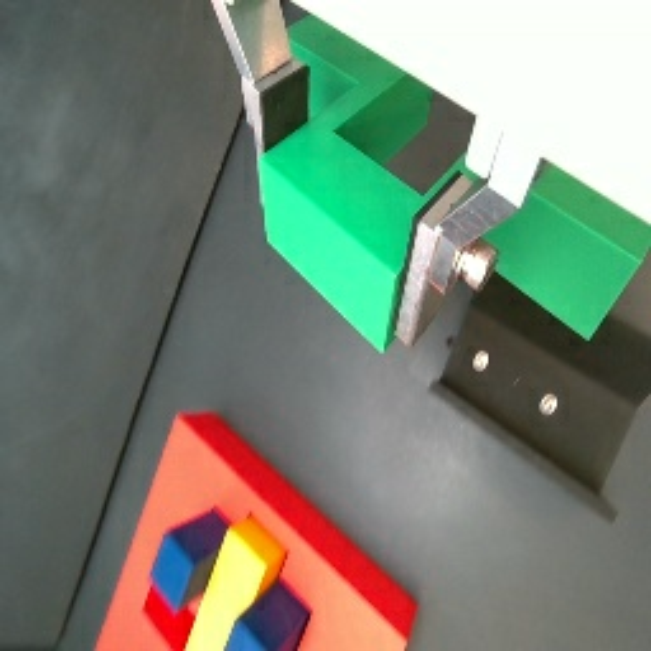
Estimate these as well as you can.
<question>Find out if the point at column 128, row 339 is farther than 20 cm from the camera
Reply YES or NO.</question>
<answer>YES.</answer>
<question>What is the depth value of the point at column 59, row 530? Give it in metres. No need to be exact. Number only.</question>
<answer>0.43</answer>
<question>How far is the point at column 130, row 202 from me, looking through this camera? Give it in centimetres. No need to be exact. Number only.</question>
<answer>39</answer>
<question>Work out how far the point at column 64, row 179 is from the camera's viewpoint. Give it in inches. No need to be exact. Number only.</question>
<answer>14</answer>
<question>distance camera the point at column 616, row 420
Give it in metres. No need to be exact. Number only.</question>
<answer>0.27</answer>
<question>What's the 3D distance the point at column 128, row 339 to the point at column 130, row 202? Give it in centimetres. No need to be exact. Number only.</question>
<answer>11</answer>
